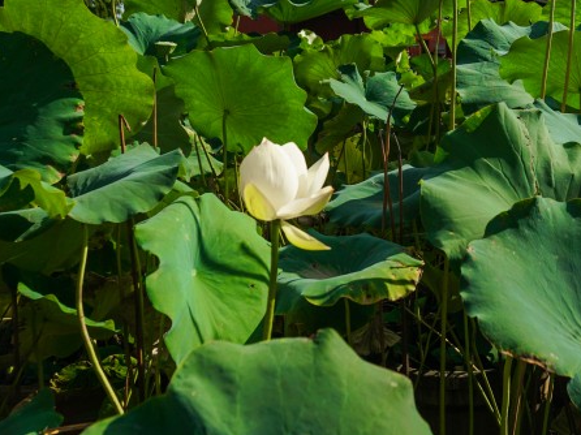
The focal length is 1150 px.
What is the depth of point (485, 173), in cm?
260.6
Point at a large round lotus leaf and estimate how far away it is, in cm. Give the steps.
Location: (563, 272)
Opposite edges: (526, 358), (571, 202)
Size in the image = √((571 − 526)² + (358 − 202)²) = 162 px
Physical size ≈ 30.6 cm
Depth = focal length × physical size / size in the image = 1150 × 30.6 / 162 = 217.2 cm
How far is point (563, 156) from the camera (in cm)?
268.9
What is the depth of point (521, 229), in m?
2.195
